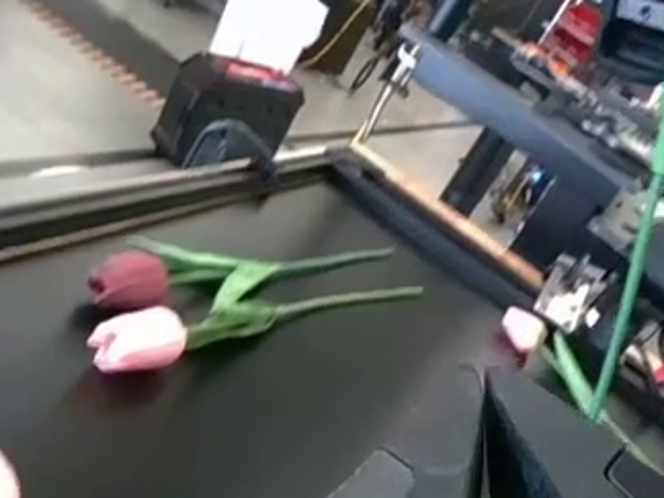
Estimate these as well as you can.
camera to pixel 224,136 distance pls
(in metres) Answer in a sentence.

It's about 0.643 m away.

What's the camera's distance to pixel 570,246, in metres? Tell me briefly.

Roughly 1.032 m.

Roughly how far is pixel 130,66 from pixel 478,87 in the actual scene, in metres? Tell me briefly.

Roughly 2.379 m.

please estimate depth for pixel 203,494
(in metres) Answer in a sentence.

It's roughly 0.329 m from the lens.

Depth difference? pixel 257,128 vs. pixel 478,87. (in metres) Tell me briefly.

1.594 m.

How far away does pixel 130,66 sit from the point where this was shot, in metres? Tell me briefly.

About 3.080 m.

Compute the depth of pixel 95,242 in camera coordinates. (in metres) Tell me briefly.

Around 0.460 m.

